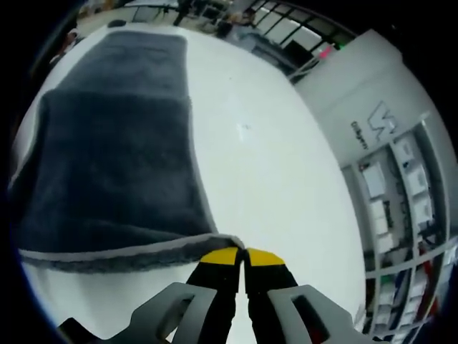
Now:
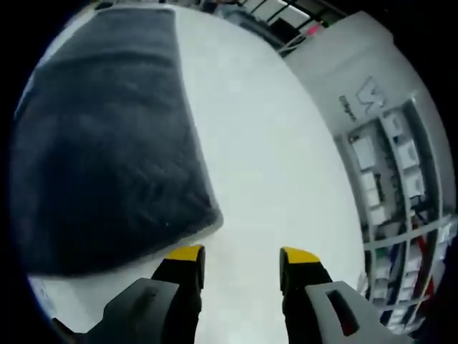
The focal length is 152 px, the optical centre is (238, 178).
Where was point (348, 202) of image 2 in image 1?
[352, 238]
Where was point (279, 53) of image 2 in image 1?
[291, 78]
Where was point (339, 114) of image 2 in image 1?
[350, 141]
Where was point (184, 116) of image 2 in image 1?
[189, 169]
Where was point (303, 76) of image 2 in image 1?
[316, 101]
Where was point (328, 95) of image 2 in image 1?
[340, 121]
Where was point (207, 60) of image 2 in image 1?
[217, 97]
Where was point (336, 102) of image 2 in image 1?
[348, 128]
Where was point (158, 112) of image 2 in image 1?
[163, 164]
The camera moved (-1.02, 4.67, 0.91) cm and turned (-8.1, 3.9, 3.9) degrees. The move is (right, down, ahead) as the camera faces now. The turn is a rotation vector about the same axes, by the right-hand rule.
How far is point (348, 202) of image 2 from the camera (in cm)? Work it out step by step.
Match in image 1: (352, 238)
Lens distortion: too large to triangulate
Depth ≈ 50.7 cm
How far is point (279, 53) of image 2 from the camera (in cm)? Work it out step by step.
Match in image 1: (291, 78)
Lens distortion: too large to triangulate
Depth ≈ 191.4 cm
